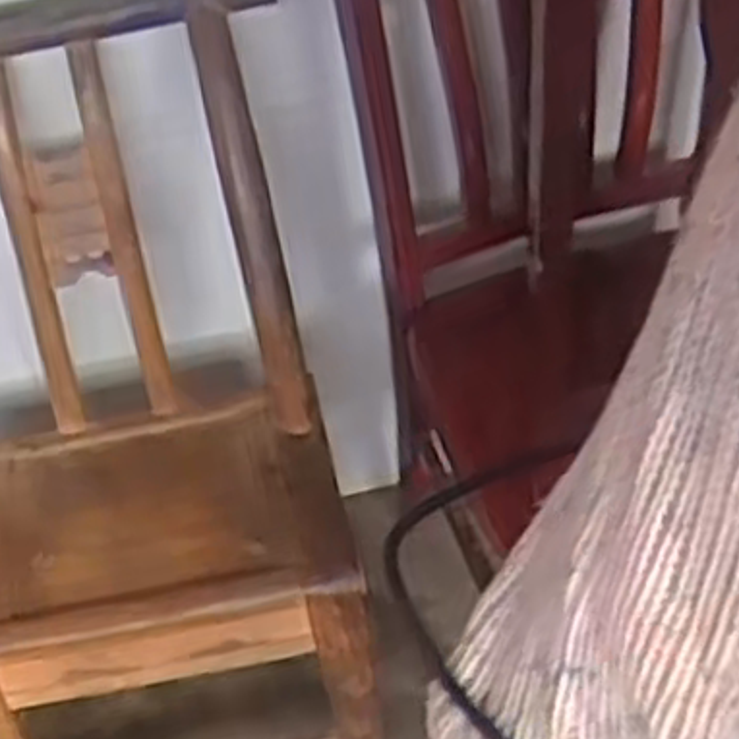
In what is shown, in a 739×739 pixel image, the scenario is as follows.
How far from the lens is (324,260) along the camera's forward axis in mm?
1466

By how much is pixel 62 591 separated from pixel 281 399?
0.958 feet

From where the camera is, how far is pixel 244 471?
1.283 meters

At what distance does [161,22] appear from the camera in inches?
49.02

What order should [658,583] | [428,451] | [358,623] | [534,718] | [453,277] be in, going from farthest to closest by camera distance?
[428,451] > [453,277] > [358,623] > [534,718] > [658,583]

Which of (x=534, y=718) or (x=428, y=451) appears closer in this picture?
(x=534, y=718)

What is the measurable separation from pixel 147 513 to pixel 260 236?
11.57 inches

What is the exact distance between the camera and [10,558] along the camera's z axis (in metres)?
1.222

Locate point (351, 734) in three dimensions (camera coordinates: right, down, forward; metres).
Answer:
(-0.018, 0.377, 1.314)

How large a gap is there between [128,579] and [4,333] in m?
0.412

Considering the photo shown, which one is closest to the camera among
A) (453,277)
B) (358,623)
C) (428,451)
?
(358,623)

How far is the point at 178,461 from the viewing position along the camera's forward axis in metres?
1.311

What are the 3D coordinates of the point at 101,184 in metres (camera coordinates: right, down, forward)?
(-0.265, -0.182, 1.281)

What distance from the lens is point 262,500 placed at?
4.126ft

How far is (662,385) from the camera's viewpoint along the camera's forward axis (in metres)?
0.284

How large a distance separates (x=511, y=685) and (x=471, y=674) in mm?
15

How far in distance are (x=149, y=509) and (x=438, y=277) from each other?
15.36 inches

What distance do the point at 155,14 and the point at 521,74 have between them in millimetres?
354

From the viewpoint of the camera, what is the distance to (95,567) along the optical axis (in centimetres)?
121.9

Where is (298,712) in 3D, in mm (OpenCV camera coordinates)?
(-84, 413, 1523)

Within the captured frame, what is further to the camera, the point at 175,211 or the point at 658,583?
the point at 175,211

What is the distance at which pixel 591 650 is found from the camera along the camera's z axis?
31.0 cm

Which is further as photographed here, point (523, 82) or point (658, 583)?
point (523, 82)
